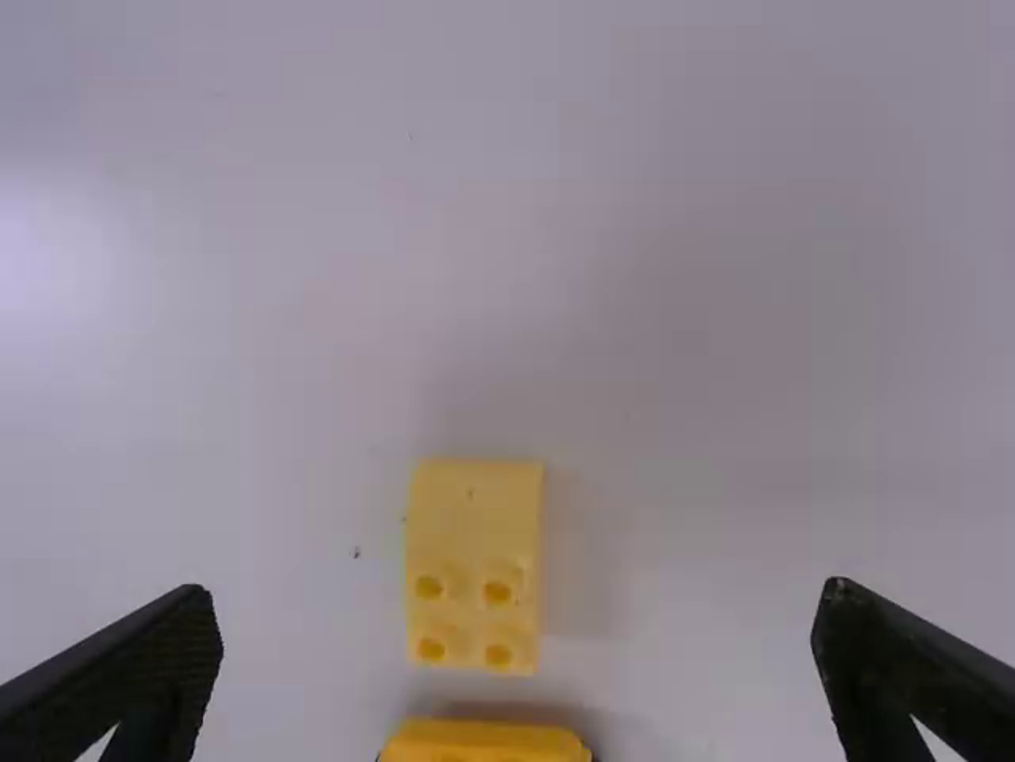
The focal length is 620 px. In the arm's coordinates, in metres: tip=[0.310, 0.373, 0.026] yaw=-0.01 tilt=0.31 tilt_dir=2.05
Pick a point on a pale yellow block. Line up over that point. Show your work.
Pale yellow block: pixel (473, 556)
Going straight down, the gripper lands at: (543, 512)
Offset right in the picture ≈ -0.015 m
Offset up in the picture ≈ -0.009 m
Picture right, in the arm's axes = (cos(yaw), sin(yaw)) = (cos(-0.01), sin(-0.01)) = (1.000, -0.010)
Picture up, in the arm's axes = (-sin(yaw), cos(yaw)) = (0.010, 1.000)
Move = offset right × picture right + offset up × picture up = -0.015 × (1.000, -0.010) + (-0.009) × (0.010, 1.000) = (-0.015, -0.009) m
Goal = tip + move = (0.310, 0.373) + (-0.015, -0.009) = (0.295, 0.364) m
Length of the move = √((-0.015)² + (-0.009)²) = 0.017 m
Lined up to begin with (within 0.02 m)? 0.017 < 0.02, so yes
